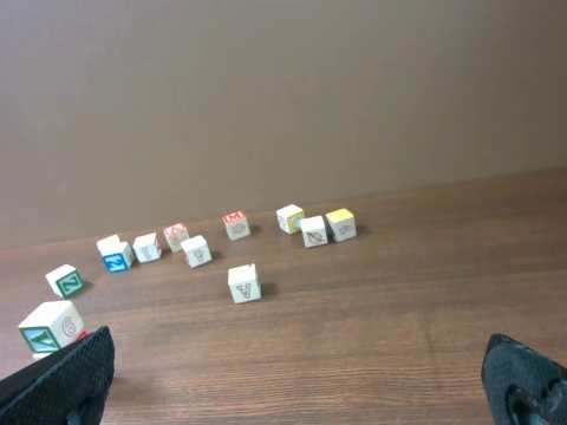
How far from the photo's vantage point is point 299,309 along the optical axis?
0.407 meters

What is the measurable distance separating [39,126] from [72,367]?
669mm

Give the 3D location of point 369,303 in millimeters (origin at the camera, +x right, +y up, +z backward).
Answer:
(89, -94, -392)

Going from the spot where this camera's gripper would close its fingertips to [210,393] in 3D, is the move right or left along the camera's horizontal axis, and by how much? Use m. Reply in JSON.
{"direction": "left", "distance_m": 0.066}

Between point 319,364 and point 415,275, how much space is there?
155mm

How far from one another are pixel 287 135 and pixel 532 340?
420 mm

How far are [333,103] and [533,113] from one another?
0.984 ft

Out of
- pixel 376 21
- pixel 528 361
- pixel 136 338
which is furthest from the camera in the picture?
pixel 376 21

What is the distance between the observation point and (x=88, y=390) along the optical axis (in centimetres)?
8.5

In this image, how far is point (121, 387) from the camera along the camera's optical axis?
0.358 m

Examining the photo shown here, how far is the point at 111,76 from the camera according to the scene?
58.1 cm

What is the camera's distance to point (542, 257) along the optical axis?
0.399 m

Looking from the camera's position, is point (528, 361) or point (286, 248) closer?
point (528, 361)

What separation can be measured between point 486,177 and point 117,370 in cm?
57.8

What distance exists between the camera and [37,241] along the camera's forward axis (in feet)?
2.386

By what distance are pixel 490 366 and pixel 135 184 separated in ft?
2.130

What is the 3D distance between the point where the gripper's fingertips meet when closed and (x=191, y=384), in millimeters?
289

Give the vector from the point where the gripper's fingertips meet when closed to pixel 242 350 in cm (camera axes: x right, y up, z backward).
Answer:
(-4.2, -9.7, -27.5)

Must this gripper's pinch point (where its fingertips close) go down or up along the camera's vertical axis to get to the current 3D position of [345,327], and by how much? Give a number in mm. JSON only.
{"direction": "down", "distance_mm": 77}

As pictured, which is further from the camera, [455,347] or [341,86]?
[341,86]

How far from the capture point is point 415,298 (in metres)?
0.386

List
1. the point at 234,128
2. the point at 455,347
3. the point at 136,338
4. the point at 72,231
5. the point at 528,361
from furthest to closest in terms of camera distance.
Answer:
the point at 72,231 → the point at 234,128 → the point at 136,338 → the point at 455,347 → the point at 528,361

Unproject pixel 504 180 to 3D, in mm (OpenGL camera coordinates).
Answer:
(348, 51, -585)

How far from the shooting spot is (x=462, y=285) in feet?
1.276

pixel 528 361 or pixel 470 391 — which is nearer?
pixel 528 361

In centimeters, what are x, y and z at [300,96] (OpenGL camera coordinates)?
(2.6, 17.4, -57.1)

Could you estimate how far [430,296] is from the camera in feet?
1.255
